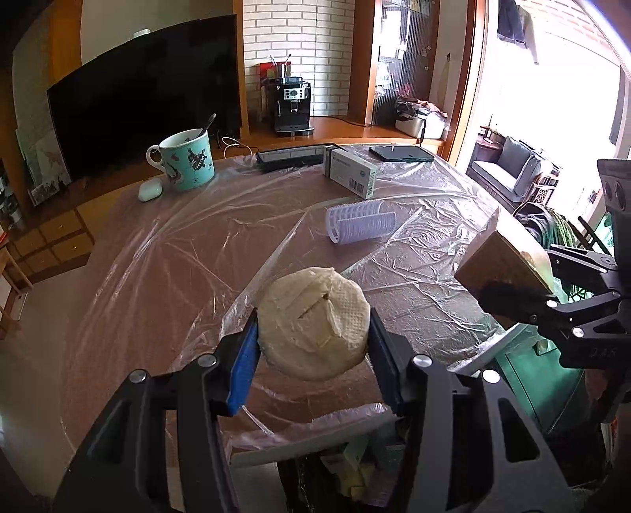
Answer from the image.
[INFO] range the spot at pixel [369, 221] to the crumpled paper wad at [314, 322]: 6.7 inches
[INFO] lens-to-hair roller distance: 9.5 inches
